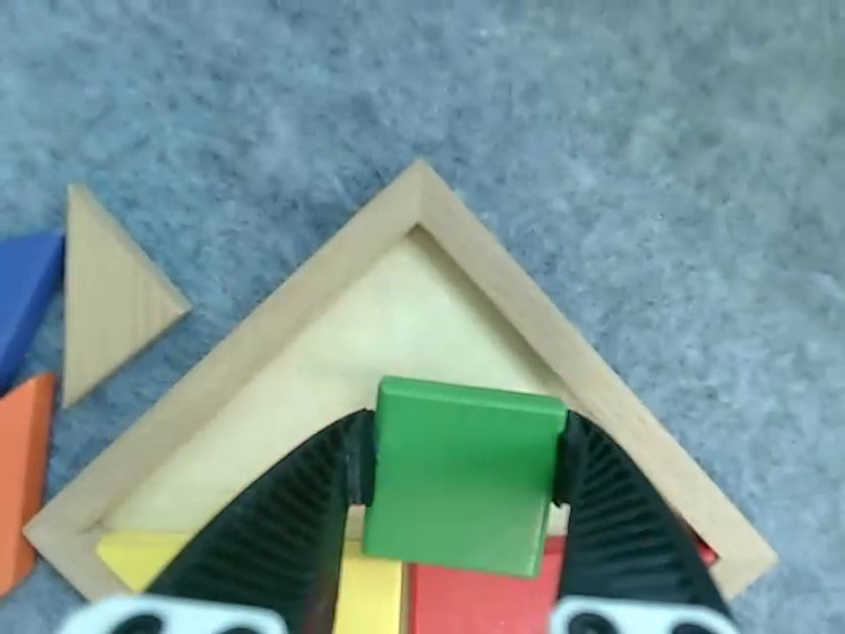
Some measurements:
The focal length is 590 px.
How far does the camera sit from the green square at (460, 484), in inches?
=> Approximately 4.6 in.
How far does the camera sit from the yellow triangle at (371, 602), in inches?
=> Approximately 5.2 in.
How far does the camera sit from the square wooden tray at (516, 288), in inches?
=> Approximately 5.2 in.
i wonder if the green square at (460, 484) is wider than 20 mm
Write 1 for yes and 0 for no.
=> 1
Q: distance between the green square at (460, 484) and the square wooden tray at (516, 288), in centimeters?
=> It's about 4.3 cm.
